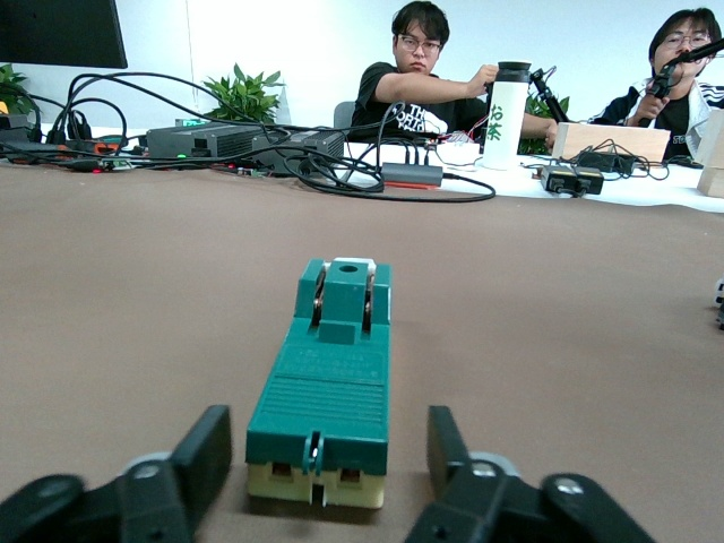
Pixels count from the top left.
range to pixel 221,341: 23.2cm
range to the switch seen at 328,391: 14.9cm
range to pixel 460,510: 9.1cm
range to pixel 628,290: 32.7cm
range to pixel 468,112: 186.0cm
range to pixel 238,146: 77.4cm
